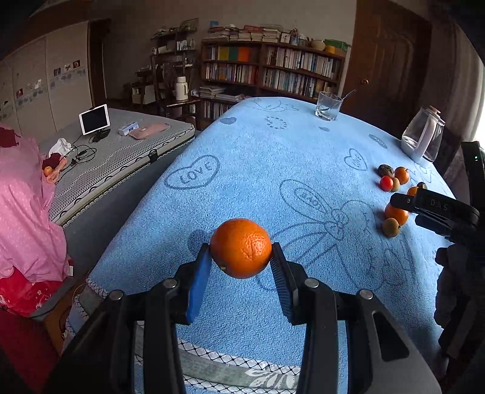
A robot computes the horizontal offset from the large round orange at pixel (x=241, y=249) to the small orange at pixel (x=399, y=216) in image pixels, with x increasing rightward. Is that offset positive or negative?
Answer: Positive.
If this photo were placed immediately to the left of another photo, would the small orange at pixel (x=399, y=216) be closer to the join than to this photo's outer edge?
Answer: Yes.
